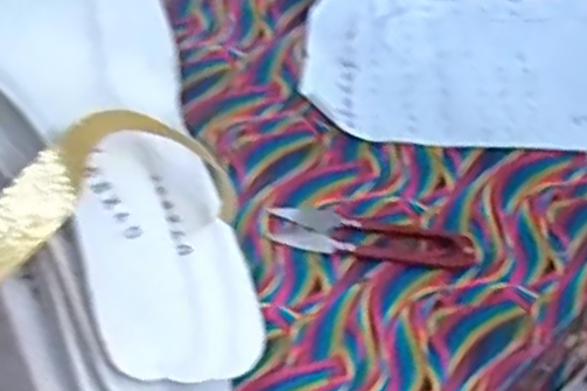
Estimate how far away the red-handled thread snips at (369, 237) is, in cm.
48.0
